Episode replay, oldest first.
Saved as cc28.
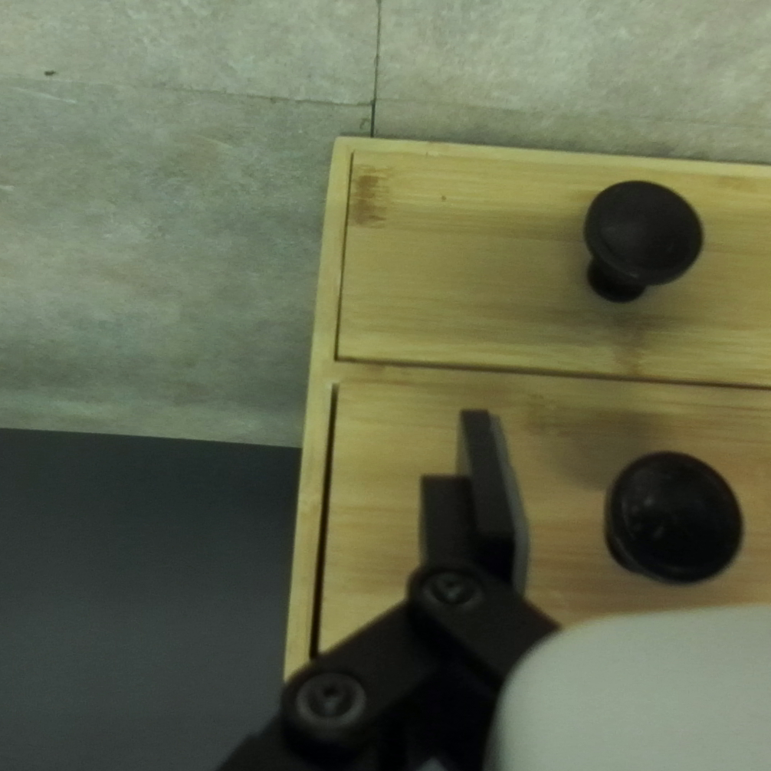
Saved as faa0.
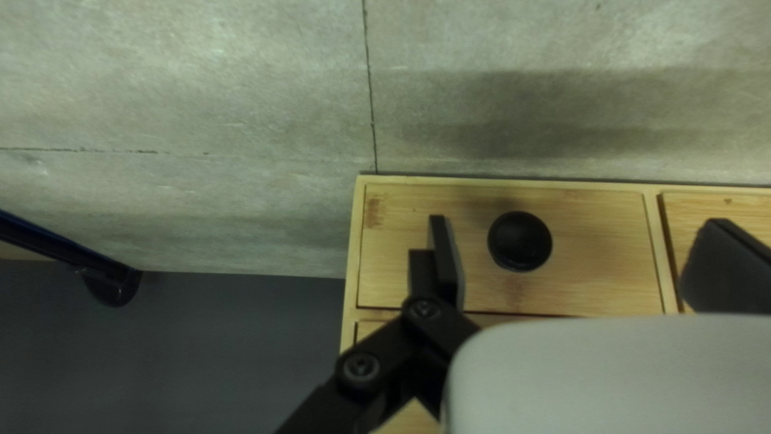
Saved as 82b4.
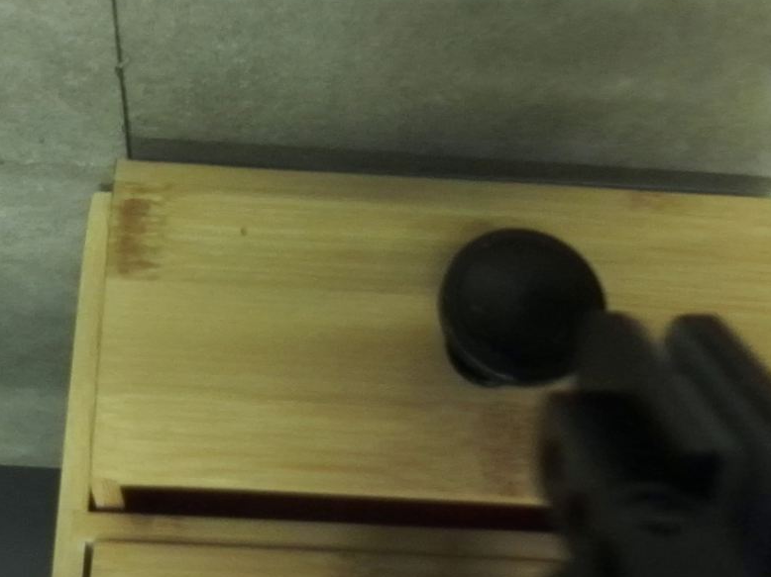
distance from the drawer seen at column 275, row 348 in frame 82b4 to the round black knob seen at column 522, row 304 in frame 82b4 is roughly five centimetres
